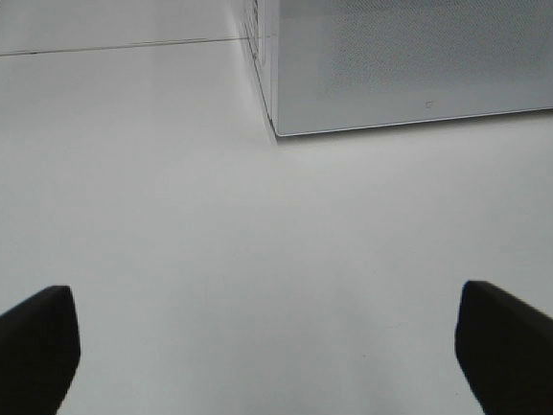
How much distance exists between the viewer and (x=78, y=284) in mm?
414

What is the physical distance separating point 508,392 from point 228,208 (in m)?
0.377

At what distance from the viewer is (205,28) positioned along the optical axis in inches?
27.20

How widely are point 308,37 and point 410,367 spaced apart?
0.944 ft

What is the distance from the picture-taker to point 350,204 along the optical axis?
462 millimetres

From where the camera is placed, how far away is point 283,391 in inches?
13.77

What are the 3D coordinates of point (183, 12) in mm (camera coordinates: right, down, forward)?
(-143, -300, 723)

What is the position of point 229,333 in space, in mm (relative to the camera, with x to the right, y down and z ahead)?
(-37, 100, 380)

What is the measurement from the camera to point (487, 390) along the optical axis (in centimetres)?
11.1

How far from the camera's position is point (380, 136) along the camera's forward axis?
523 millimetres

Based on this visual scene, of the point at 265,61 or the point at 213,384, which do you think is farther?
the point at 265,61

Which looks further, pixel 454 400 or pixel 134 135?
pixel 134 135

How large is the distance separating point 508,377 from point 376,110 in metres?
0.428

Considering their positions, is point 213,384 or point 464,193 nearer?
point 213,384

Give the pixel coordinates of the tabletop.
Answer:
[108, 42]

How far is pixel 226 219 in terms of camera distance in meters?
0.455

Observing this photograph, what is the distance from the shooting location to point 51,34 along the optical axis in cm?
69.2

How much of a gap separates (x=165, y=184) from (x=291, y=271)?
168 millimetres
